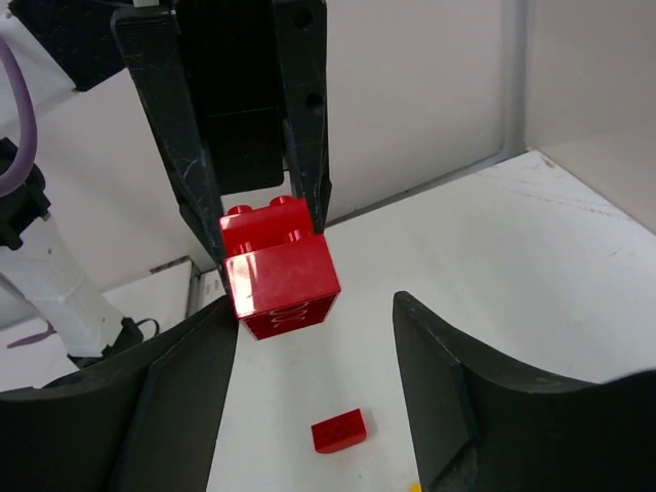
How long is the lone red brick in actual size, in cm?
Around 6.4 cm long.

